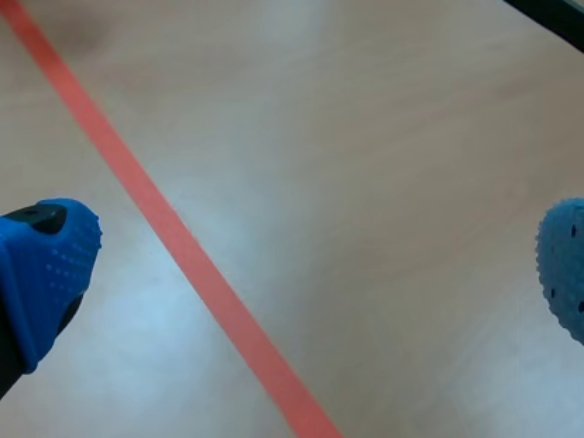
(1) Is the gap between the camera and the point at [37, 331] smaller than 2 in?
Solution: no
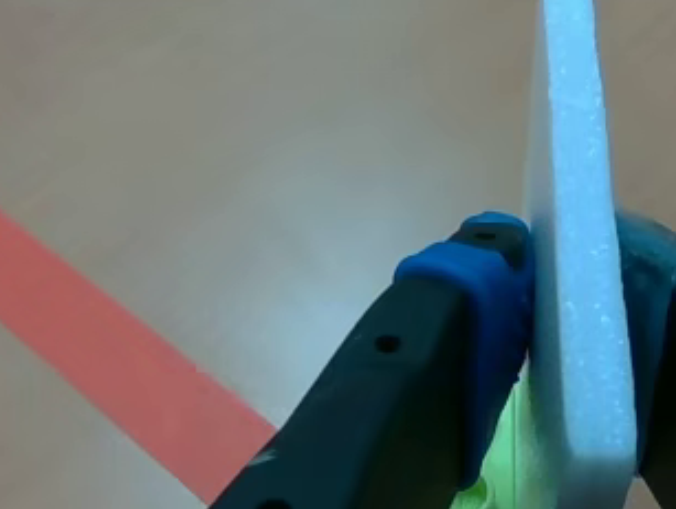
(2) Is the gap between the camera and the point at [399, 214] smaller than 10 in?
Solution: yes
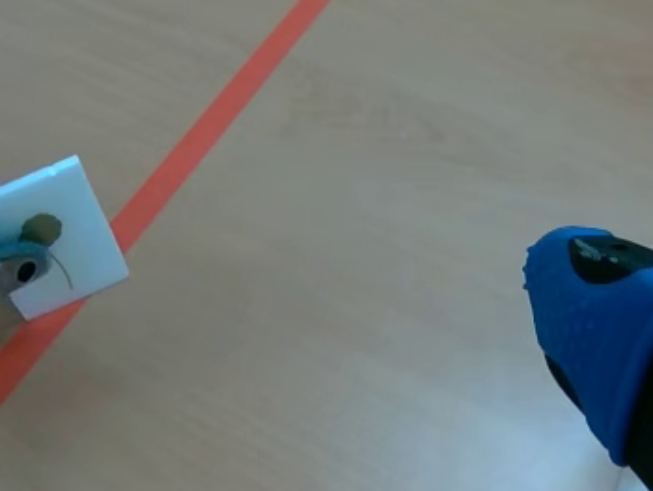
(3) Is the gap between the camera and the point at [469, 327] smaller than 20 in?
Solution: yes
